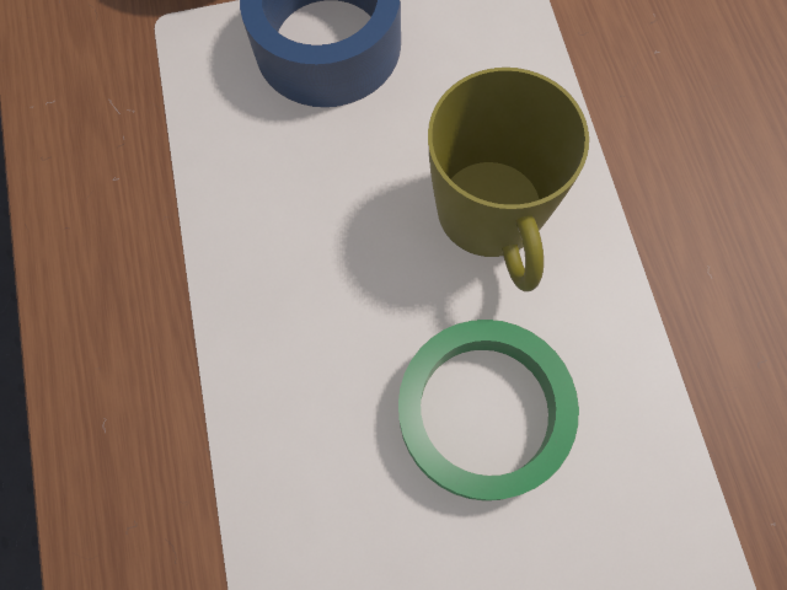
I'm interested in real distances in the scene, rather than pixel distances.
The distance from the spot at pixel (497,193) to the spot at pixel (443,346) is 0.12 meters.
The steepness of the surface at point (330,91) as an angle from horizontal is 90 deg.
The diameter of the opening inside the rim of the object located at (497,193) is 0.08 meters.
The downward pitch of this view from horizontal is 72 deg.
